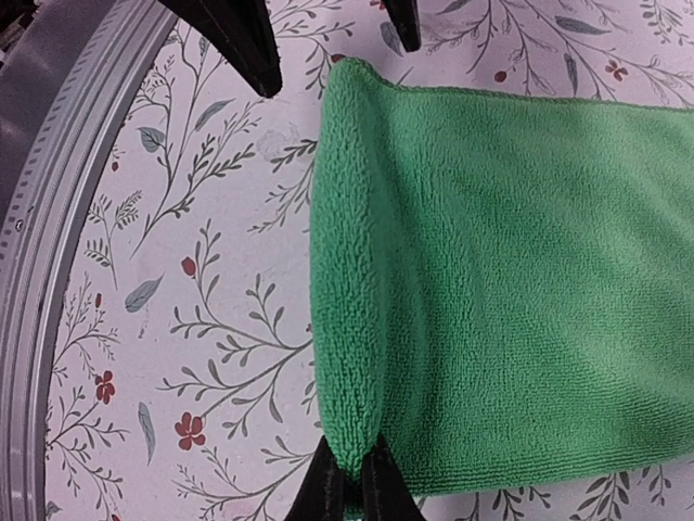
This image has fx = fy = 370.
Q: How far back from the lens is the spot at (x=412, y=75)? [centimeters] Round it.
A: I'd estimate 17 centimeters.
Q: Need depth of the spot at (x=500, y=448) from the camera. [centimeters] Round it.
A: Looks like 10 centimeters.
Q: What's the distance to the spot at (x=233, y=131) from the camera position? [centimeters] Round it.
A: Approximately 18 centimeters.
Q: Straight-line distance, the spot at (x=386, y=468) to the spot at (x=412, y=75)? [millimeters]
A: My estimate is 168 millimeters.
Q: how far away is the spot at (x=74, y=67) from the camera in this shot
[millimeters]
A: Its depth is about 267 millimeters.
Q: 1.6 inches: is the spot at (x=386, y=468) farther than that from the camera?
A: Yes
